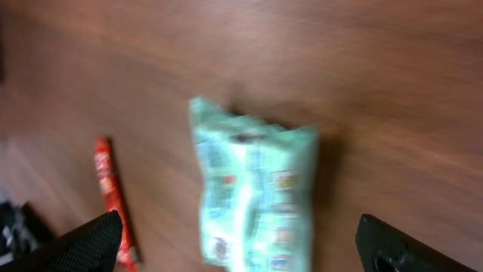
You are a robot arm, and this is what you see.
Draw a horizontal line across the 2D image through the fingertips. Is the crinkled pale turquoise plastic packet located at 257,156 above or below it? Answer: Above
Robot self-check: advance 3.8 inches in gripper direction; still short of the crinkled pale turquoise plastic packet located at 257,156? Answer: No
